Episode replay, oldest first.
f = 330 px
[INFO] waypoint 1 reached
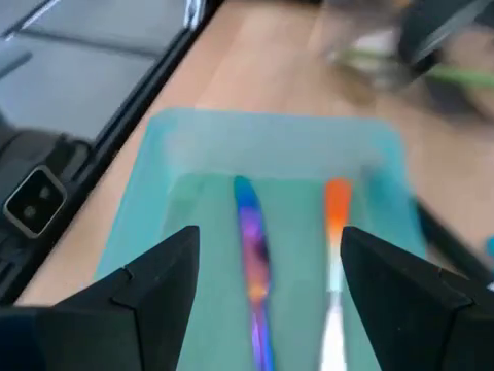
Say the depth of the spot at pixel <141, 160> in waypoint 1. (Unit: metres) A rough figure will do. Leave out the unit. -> 0.24
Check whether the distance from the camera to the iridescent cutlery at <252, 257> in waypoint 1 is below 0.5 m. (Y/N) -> Y
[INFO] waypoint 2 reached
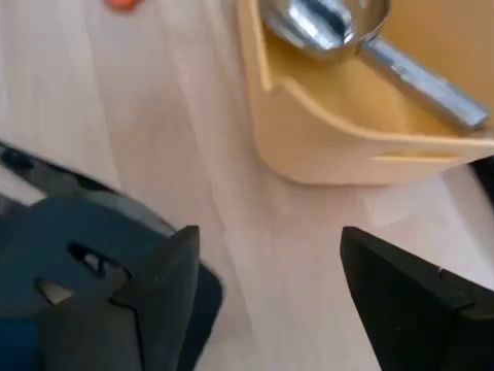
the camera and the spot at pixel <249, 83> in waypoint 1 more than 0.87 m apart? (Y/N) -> N
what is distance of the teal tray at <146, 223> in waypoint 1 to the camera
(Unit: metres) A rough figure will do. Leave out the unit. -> 0.25
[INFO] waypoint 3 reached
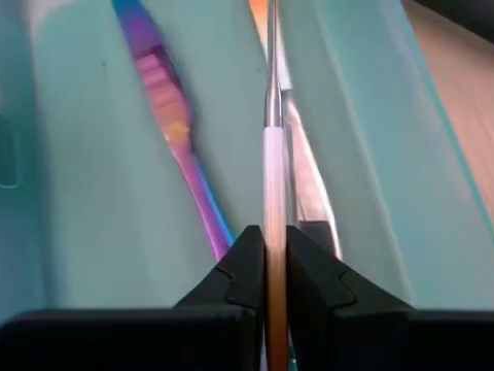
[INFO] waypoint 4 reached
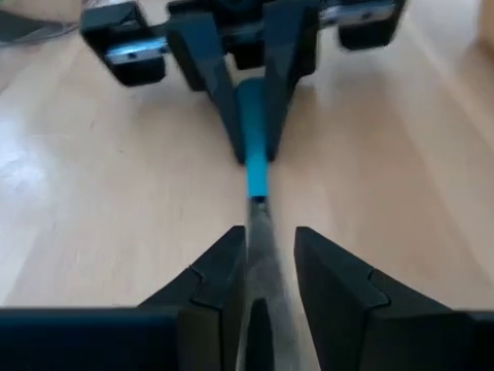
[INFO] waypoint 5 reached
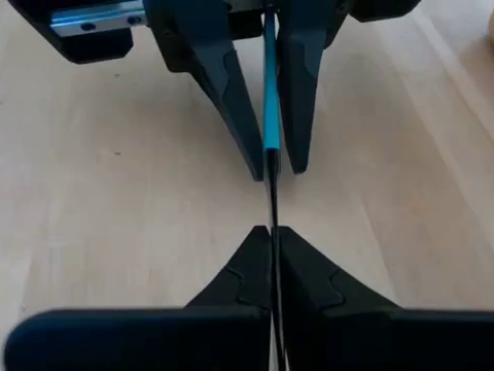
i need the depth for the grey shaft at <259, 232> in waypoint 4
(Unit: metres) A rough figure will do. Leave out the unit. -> 0.14
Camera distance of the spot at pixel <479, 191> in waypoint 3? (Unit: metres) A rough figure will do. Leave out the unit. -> 0.15
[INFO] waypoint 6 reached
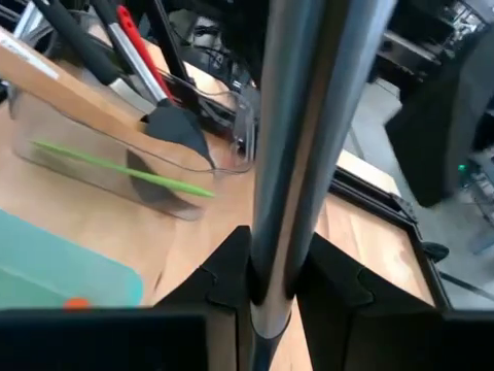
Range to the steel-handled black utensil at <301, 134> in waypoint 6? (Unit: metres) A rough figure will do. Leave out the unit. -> 0.06
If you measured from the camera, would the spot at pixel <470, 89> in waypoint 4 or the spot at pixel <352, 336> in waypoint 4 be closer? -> spot at pixel <352, 336> in waypoint 4
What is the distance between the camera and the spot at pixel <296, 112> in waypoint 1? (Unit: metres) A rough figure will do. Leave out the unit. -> 0.36
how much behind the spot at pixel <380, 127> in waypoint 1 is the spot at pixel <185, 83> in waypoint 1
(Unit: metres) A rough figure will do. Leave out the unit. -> 0.14
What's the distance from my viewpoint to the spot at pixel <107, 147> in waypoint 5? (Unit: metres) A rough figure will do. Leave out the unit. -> 0.17
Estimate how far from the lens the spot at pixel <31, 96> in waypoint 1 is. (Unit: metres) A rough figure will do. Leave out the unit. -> 1.61
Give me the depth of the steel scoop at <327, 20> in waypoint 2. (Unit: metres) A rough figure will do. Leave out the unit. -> 0.21
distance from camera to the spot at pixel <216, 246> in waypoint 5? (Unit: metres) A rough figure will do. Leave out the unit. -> 0.14
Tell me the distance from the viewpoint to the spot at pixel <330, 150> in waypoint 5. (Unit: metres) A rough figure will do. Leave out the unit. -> 0.18
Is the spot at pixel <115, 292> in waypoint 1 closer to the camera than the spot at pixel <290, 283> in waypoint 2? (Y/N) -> Y
